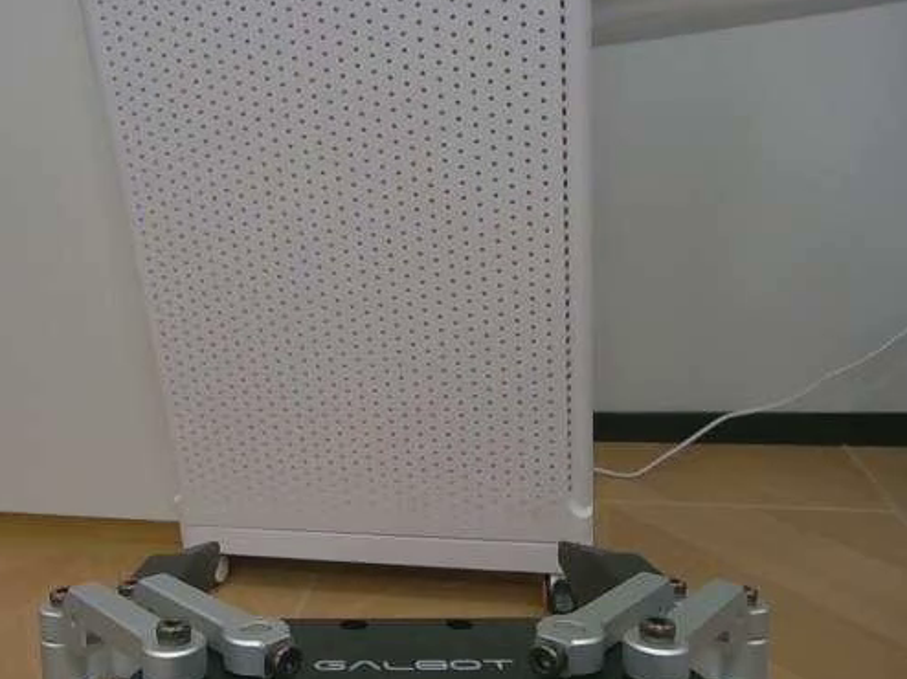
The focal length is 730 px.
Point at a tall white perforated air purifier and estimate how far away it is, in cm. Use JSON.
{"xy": [333, 232], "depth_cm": 83.2}
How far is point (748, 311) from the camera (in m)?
1.236
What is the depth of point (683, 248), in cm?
123.3
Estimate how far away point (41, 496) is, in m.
1.168
